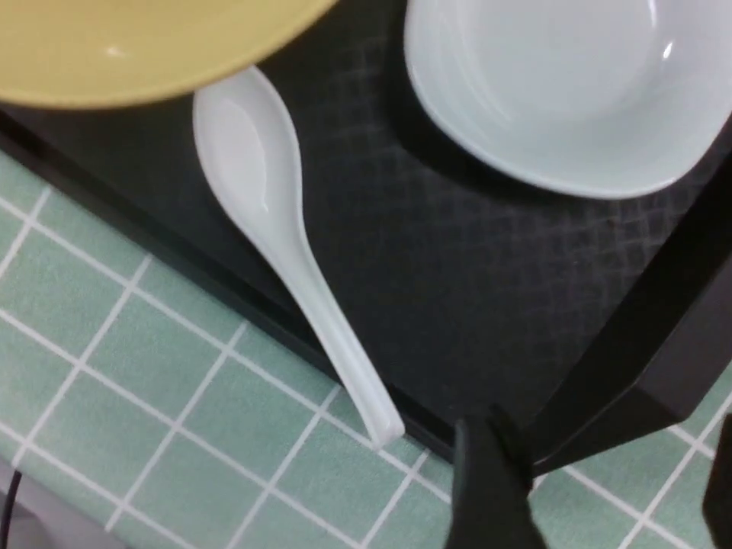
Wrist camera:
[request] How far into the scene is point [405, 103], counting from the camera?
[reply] 11.3 inches
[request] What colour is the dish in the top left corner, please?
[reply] Pale yellow
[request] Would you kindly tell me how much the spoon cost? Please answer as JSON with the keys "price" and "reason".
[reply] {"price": null, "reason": "The photo does not show what the spoon cost, so I can't tell."}
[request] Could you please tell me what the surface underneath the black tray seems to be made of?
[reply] It seems to be made of square tiles with pale grout lines.
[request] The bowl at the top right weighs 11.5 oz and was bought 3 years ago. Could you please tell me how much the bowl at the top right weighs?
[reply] 11.5 oz
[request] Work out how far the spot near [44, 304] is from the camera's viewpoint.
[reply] 11.3 inches
